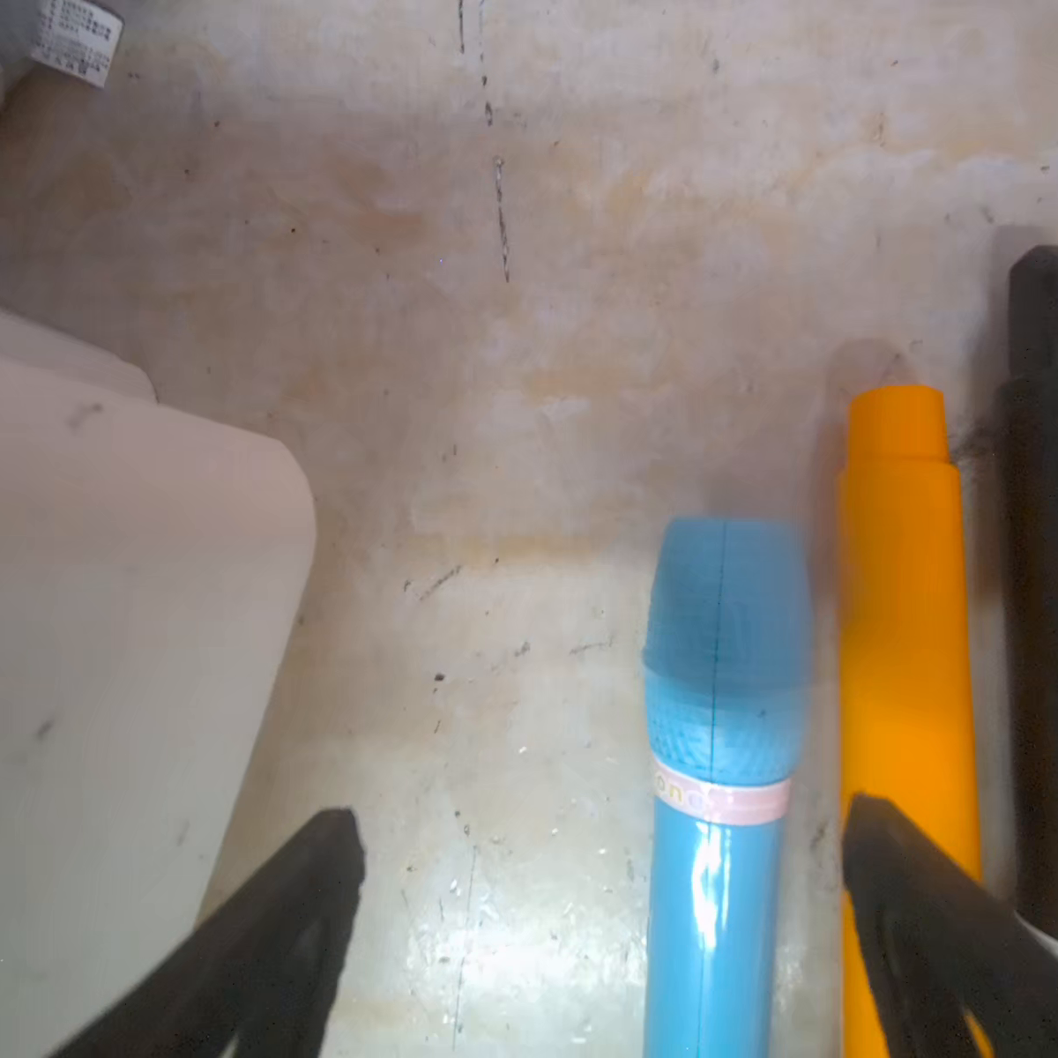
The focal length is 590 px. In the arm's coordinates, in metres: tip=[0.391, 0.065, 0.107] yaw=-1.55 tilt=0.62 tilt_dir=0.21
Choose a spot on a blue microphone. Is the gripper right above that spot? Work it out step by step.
Blue microphone: pixel (719, 733)
Going straight down, the gripper lands at: (637, 741)
Offset right in the image ~ 0.023 m
Offset up in the image ~ 0.010 m
Image right, in the arm's axes = (cos(yaw), sin(yaw)) = (cos(-1.55), sin(-1.55)) = (0.021, -1.000)
Image up, in the arm's axes = (-sin(yaw), cos(yaw)) = (1.000, 0.021)
Move = offset right * image right + offset up * image up = 0.023 * (0.021, -1.000) + 0.010 * (1.000, 0.021) = (0.010, -0.023) m
New position = tip + move = (0.391, 0.065) + (0.010, -0.023) = (0.401, 0.042) m
Length of the move = sqrt(0.010**2 + (-0.023)**2) = 0.025 m
Lined up (within 0.02 m)? 0.025 >= 0.02, so no
